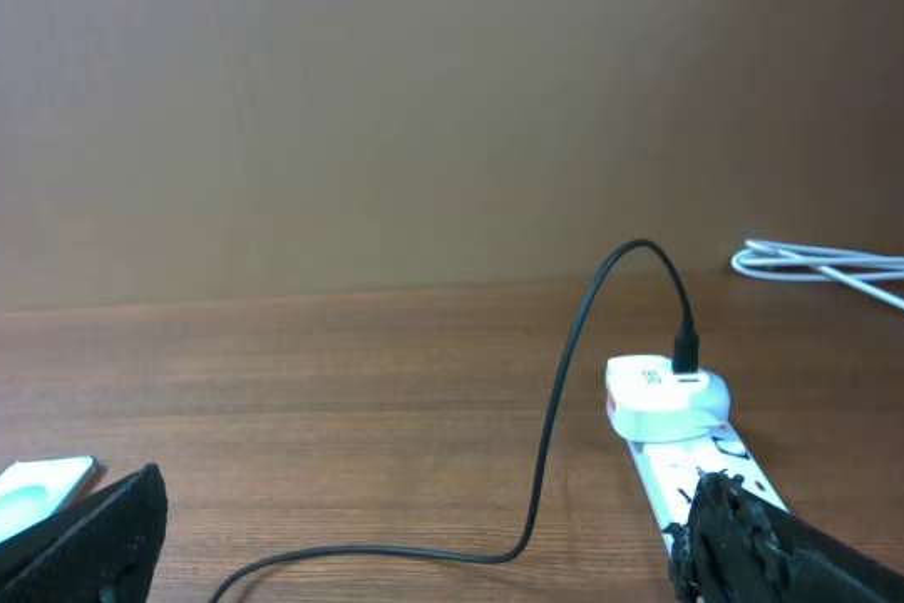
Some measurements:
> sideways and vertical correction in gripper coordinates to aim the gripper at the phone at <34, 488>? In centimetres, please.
26.5 centimetres left, 19.3 centimetres down
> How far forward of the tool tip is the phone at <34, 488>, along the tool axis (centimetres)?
about 20.1 centimetres
